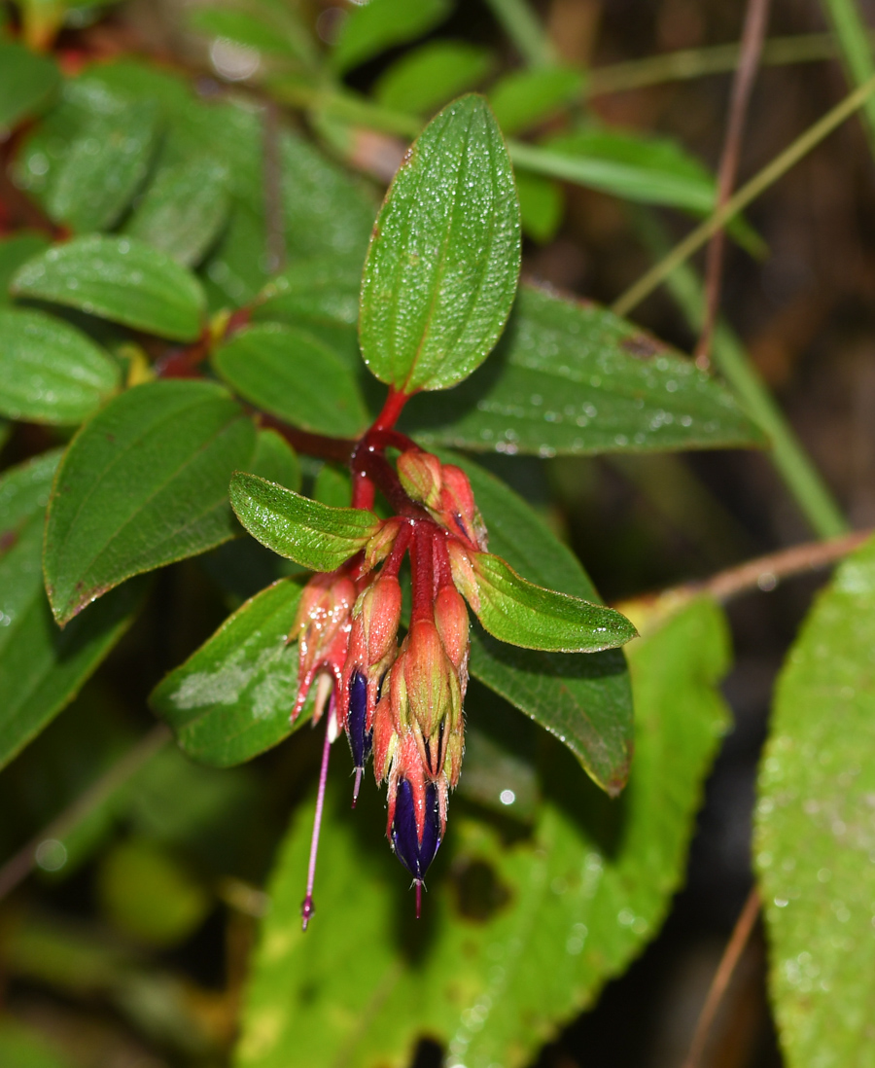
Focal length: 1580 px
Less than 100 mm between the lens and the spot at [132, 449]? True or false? false
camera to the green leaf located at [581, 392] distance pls 24.9 cm
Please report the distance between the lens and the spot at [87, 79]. 32.6 cm
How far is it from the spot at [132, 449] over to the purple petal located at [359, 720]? 5.6 cm
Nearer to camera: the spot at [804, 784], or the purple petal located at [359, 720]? the purple petal located at [359, 720]
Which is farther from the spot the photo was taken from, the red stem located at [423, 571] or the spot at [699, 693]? the spot at [699, 693]
